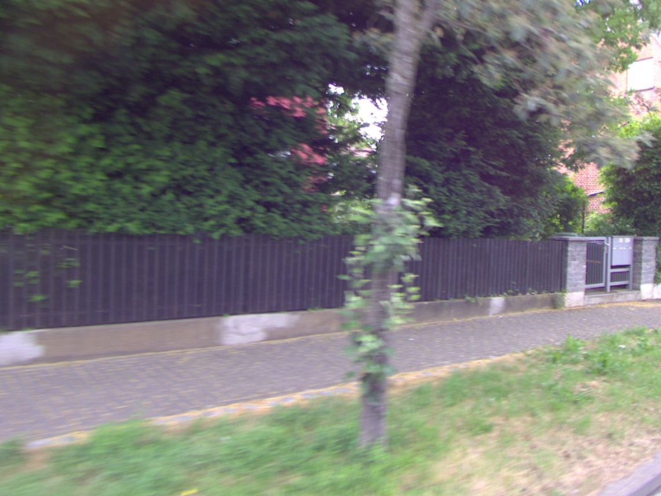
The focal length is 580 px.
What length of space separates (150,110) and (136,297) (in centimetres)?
183

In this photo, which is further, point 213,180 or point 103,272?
point 213,180

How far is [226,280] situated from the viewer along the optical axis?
20.9ft

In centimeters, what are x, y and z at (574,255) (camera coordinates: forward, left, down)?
(1020, -442, 12)

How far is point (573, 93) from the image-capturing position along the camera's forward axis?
3.24 metres

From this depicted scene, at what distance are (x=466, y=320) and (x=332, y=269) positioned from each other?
2101mm

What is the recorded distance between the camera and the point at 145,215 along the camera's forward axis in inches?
226

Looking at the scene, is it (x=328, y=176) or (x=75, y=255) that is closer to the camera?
(x=75, y=255)

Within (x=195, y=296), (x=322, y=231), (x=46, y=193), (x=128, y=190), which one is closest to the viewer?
(x=46, y=193)

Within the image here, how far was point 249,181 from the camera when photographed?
6559mm

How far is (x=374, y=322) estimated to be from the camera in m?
7.54

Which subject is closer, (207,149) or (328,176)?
(207,149)

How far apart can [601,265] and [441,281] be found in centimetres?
448

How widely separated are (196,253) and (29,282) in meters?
2.21

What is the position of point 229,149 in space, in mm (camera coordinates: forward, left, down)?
(6298, 1102, -1035)

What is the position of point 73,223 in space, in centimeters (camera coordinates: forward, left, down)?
(546, 238, -22)

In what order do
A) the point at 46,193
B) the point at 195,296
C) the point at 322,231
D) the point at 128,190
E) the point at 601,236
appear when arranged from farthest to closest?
the point at 601,236 > the point at 322,231 > the point at 195,296 > the point at 128,190 > the point at 46,193

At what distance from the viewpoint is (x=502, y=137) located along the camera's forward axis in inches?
322

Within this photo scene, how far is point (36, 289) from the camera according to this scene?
229 inches

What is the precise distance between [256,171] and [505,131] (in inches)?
148

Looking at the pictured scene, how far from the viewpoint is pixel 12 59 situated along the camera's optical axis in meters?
4.43

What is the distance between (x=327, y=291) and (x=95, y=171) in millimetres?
2950

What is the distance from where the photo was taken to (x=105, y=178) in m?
5.69
